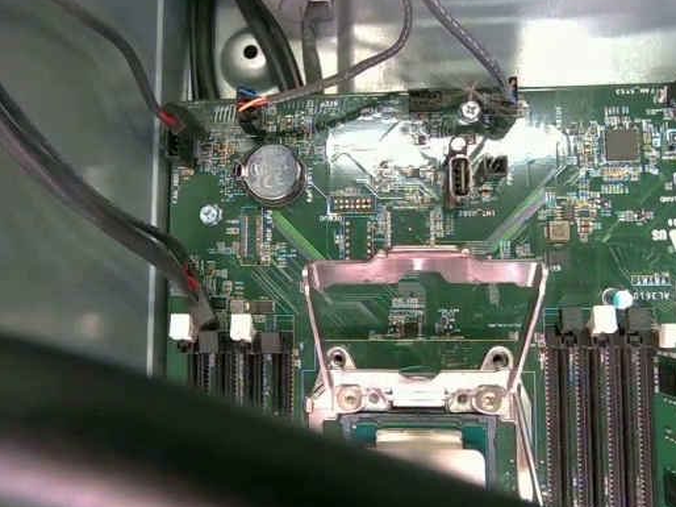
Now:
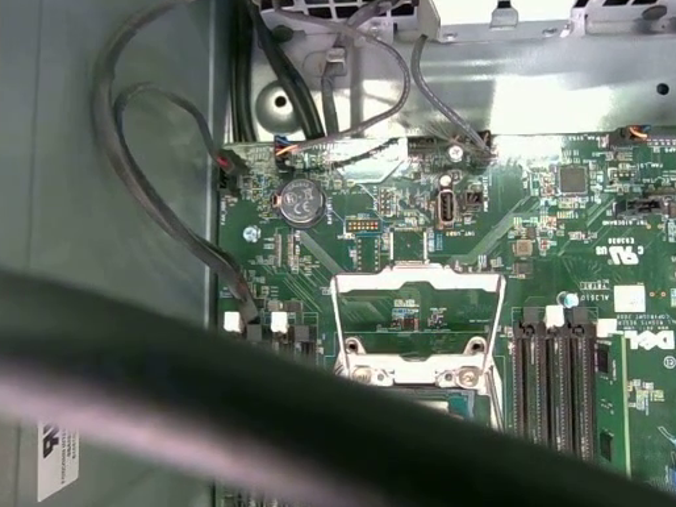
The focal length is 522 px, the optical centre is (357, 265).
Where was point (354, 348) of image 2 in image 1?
[340, 360]
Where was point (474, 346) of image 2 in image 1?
[494, 359]
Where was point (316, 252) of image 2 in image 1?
[292, 237]
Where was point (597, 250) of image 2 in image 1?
[654, 235]
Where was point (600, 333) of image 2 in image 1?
[665, 343]
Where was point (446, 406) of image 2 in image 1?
[459, 437]
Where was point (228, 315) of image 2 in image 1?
[175, 318]
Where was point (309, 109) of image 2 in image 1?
[286, 60]
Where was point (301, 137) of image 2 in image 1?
[274, 92]
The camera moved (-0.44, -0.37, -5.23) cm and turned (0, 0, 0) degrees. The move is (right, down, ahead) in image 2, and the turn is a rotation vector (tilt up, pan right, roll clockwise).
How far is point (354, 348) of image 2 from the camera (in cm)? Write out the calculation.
In image 1: (340, 360)
Lens distortion: small
Corrected for the turn = (340, 360) rotated by (0, 0, 0) degrees = (340, 360)
Parallax in x = 340 - 354 = -14 px
Pixels from centre = 340 - 357 = -17 px
Depth = (focal length * move right - pixels from centre * move ahead) / parallax = (522 * (-0.44) - (-17) * (-5.23)) / (-14) = (-229.68 - 88.91) / (-14) = -318.59 / (-14) = 22.8 cm
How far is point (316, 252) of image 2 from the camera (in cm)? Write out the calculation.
In image 1: (292, 237)
Lens distortion: small
Corrected for the turn = (292, 237) rotated by (0, 0, 0) degrees = (292, 237)
Parallax in x = 292 - 316 = -24 px
Pixels from centre = 292 - 357 = -65 px
Depth = (focal length * move right - pixels from centre * move ahead) / parallax = (522 * (-0.44) - (-65) * (-5.23)) / (-24) = (-229.68 - 339.95) / (-24) = -569.63 / (-24) = 23.7 cm
